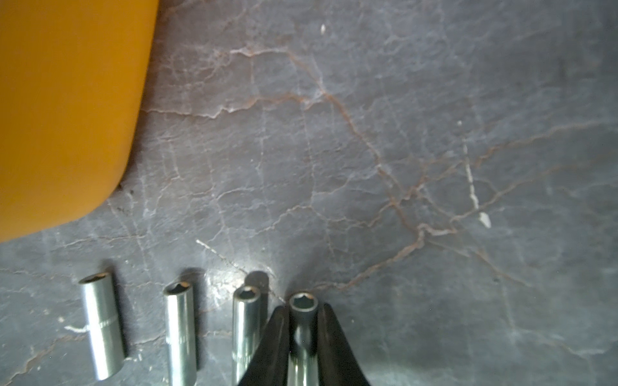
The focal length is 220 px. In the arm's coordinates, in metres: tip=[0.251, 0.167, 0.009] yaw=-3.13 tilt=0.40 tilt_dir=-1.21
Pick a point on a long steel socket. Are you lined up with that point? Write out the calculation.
Long steel socket: pixel (179, 291)
Spot straight below the gripper: (304, 315)
Gap right in the picture: about -0.056 m
Gap up in the picture: about 0.009 m
Picture right, in the arm's axes = (cos(yaw), sin(yaw)) = (cos(-3.13), sin(-3.13)) = (-1.000, -0.012)
Picture up, in the arm's axes = (-sin(yaw), cos(yaw)) = (0.012, -1.000)
Move = gap right * picture right + gap up * picture up = -0.056 * (-1.000, -0.012) + 0.009 * (0.012, -1.000) = (0.056, -0.008) m
Target = tip + move = (0.251, 0.167) + (0.056, -0.008) = (0.307, 0.159) m
Distance to move = sqrt(0.056^2 + (-0.008)^2) = 0.057 m
Lined up (within 0.02 m)? 0.057 >= 0.02, so no
